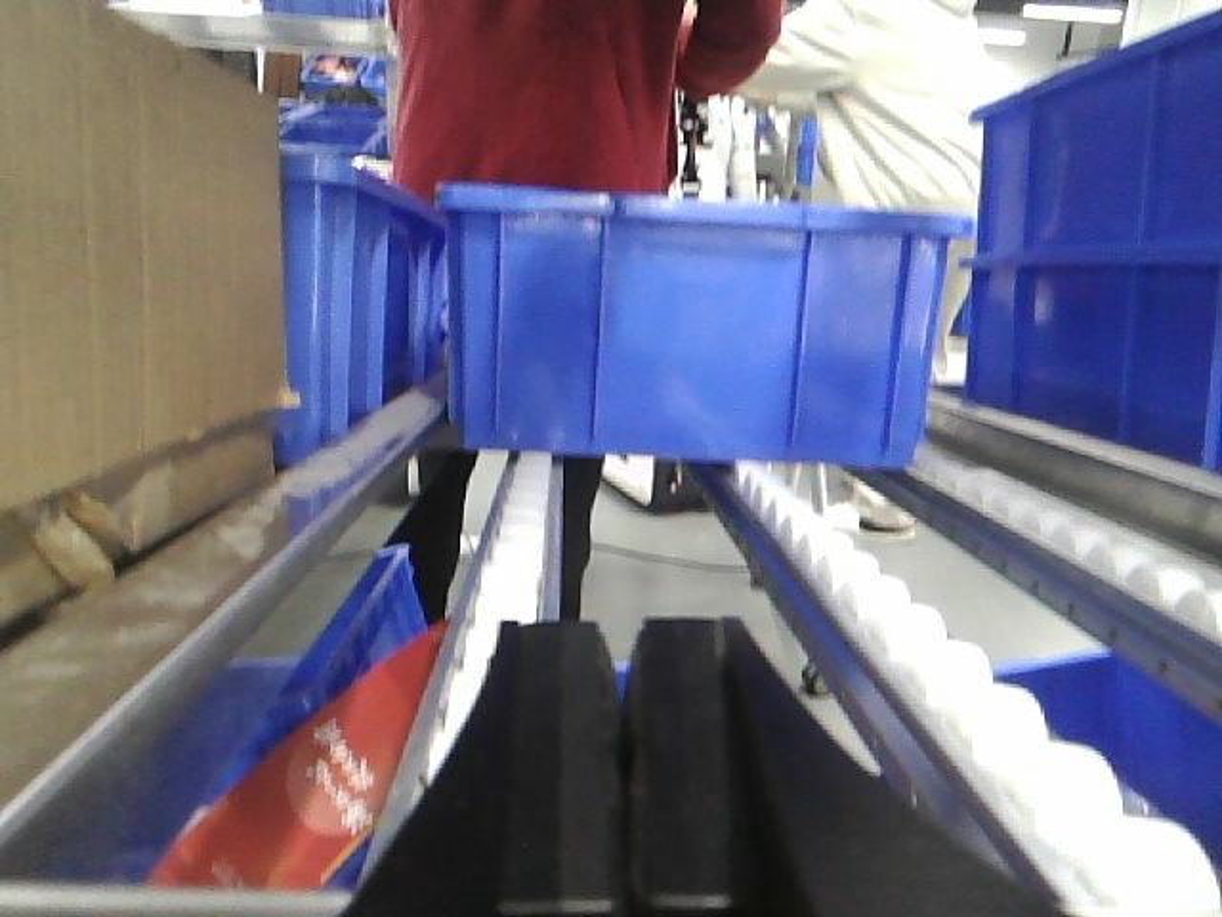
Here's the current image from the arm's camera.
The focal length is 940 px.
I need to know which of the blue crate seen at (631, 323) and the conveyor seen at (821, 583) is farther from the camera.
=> blue crate
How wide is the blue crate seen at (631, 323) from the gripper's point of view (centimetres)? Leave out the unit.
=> 17.2
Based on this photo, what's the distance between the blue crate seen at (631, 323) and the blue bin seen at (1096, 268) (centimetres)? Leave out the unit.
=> 43.4
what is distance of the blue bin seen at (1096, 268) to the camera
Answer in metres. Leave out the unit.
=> 0.801
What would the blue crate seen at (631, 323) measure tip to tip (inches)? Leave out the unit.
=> 13.0
